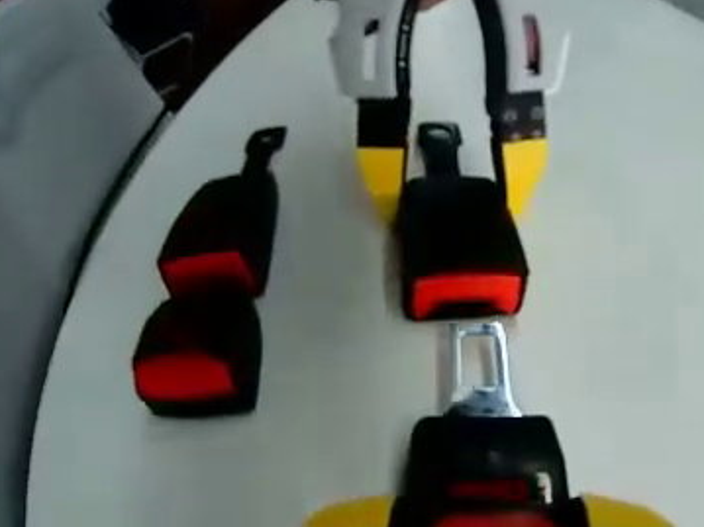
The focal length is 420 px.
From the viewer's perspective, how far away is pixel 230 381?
5.54 inches

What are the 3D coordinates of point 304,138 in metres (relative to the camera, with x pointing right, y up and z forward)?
(-0.036, 0.087, 0.283)

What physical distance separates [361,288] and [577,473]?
0.119 m

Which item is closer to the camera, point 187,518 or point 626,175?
point 187,518

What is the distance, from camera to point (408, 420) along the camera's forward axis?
143mm

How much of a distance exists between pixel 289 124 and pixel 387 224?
0.459 feet

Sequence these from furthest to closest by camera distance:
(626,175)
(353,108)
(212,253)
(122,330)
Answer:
(353,108), (626,175), (122,330), (212,253)

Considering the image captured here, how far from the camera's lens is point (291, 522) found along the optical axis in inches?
4.89

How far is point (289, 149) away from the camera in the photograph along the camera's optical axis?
0.898 feet

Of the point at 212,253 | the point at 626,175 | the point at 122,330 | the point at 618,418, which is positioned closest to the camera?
the point at 618,418

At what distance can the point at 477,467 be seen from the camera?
0.103 m

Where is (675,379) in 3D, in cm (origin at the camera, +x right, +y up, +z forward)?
(13.5, -4.8, 13.2)

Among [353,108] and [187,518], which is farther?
[353,108]

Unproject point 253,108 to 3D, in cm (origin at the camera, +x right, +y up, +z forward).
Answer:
(-8.9, 13.0, 33.0)

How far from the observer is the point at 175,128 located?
1.099 ft

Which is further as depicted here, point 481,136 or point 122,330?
point 481,136

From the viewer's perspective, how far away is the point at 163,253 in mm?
177

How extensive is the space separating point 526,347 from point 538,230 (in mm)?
72

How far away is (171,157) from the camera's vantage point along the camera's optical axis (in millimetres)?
298

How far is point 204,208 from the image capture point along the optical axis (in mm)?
196

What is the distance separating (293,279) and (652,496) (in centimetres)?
18.0

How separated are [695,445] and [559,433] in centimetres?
6.2

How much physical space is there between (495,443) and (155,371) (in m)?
0.124
